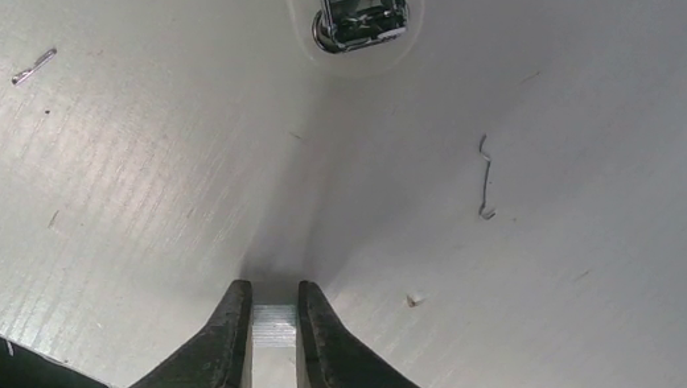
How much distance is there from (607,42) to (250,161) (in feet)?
0.280

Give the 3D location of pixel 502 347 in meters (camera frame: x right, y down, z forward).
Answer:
(0.045, 0.044, 0.165)

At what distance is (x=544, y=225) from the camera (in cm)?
15.2

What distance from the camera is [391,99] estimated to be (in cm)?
13.4

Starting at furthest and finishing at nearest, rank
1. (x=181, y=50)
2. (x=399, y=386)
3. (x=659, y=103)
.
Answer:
(x=659, y=103) > (x=181, y=50) > (x=399, y=386)

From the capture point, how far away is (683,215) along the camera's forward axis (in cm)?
15.6

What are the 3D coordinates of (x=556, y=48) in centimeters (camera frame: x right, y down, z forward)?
(4.7, -3.3, 13.5)

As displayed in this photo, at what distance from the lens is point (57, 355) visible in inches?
5.80

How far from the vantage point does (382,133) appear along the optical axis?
5.38 inches

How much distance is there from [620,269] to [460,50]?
0.077 metres

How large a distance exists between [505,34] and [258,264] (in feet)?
0.261

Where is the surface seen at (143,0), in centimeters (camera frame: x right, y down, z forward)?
(-4.3, -4.1, 11.8)

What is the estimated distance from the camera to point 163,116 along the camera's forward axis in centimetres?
12.8

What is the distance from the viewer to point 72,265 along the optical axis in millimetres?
138

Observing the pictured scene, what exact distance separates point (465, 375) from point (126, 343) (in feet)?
0.320

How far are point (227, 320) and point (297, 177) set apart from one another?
0.142ft

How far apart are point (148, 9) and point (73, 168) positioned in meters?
0.041

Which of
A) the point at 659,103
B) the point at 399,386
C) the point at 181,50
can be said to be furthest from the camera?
the point at 659,103

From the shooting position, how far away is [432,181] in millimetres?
143

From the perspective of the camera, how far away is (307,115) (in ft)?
0.435

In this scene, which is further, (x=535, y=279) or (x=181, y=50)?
(x=535, y=279)

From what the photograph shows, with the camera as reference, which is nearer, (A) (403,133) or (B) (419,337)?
(A) (403,133)
